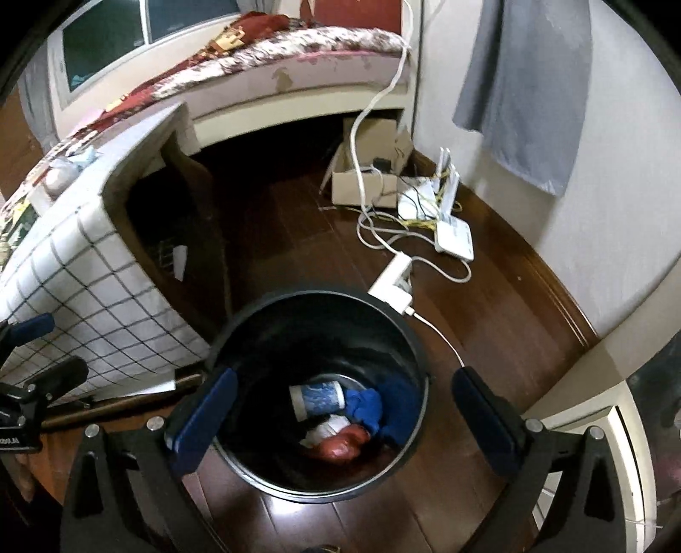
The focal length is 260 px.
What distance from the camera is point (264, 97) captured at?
567 millimetres

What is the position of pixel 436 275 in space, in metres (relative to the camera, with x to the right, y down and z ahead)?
(0.233, -0.042, 0.624)

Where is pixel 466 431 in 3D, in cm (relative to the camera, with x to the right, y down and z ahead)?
(23.5, 26.6, 40.8)

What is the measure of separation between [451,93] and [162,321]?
92.5 cm

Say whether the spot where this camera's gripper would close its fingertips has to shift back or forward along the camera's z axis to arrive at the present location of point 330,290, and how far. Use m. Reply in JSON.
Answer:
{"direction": "forward", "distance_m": 0.179}

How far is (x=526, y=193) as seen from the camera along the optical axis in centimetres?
52.4

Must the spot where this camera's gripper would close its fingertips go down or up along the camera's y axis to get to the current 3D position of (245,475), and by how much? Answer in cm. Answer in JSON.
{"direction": "down", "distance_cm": 13.3}

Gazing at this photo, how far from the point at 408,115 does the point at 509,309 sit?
0.755m

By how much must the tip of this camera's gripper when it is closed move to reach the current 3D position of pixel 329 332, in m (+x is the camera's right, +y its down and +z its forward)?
(-0.022, 0.021, 0.251)

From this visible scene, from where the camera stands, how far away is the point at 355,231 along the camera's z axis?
0.728 meters

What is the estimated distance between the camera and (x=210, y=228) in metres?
0.637

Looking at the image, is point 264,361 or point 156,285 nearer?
point 156,285

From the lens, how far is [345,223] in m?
0.749

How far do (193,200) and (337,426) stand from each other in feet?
2.210

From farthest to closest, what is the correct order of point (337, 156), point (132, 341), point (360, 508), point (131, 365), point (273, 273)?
1. point (337, 156)
2. point (273, 273)
3. point (360, 508)
4. point (131, 365)
5. point (132, 341)

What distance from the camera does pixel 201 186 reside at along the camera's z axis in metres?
0.605

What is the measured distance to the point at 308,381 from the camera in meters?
0.463

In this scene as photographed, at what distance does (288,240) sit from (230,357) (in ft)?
1.588

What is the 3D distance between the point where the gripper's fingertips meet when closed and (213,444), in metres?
0.186

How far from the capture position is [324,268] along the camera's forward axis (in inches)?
25.65

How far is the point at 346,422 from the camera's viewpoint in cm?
41.4

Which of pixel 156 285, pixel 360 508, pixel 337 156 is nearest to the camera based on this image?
pixel 156 285

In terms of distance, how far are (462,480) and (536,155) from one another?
591mm

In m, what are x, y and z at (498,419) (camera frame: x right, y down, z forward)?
(0.051, 0.041, 0.067)

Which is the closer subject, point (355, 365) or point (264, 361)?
point (264, 361)

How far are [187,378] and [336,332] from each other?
11.24 inches

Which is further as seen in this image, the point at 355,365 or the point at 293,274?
the point at 293,274
